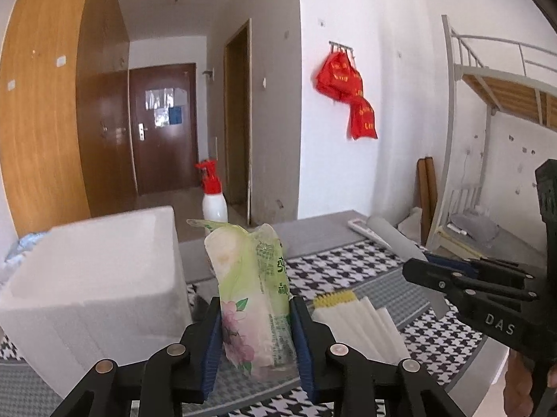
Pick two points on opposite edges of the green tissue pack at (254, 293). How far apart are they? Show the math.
True size ≈ 3.2 cm
Edge pixels: (219, 303), (289, 284)
Size in pixels = √((289 − 219)² + (303 − 284)²) = 73 px
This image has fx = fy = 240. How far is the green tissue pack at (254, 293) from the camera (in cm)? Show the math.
Depth = focal length × true size / size in pixels = 240 × 3.2 / 73 = 10.5 cm
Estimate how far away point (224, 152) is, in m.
2.842
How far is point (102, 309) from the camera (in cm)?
13.5
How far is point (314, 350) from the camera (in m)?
0.076
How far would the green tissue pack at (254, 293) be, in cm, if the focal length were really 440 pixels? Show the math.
Depth = focal length × true size / size in pixels = 440 × 3.2 / 73 = 19.3 cm
